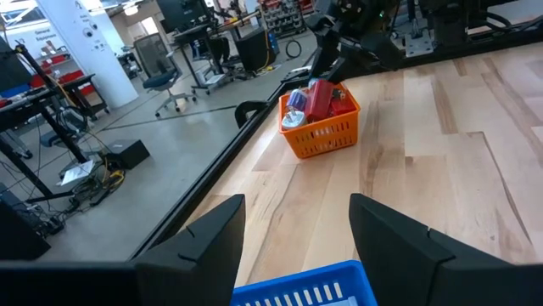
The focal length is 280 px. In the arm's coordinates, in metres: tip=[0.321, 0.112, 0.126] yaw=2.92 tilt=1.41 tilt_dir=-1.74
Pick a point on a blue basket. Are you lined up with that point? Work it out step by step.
Blue basket: pixel (310, 288)
Spot straight below the gripper: below the picture
Error right in the picture ≈ -0.019 m
Error up in the picture ≈ 0.032 m
Picture right, in the arm's axes = (cos(yaw), sin(yaw)) = (cos(2.92), sin(2.92)) = (-0.976, 0.220)
Picture up, in the arm's axes = (-sin(yaw), cos(yaw)) = (-0.220, -0.976)
Move = error right * picture right + error up * picture up = -0.019 * (-0.976, 0.220) + 0.032 * (-0.220, -0.976) = (0.012, -0.035) m
Target = tip + move = (0.321, 0.112) + (0.012, -0.035) = (0.333, 0.077) m
Distance to move = sqrt(0.012^2 + (-0.035)^2) = 0.037 m
Lined up (within 0.02 m)? 0.037 >= 0.02, so no
